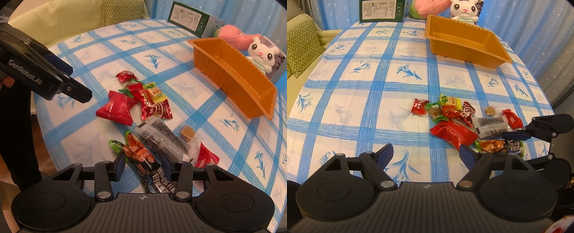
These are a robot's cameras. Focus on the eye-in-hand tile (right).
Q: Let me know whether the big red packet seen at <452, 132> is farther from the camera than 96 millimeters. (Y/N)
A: Y
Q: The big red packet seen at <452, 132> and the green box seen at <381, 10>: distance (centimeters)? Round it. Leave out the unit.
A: 57
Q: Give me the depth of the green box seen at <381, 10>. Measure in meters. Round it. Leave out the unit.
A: 0.42
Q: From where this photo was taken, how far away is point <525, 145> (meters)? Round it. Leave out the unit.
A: 0.24
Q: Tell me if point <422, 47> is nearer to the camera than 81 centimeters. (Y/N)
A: Y
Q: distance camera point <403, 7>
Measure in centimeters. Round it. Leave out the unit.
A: 43
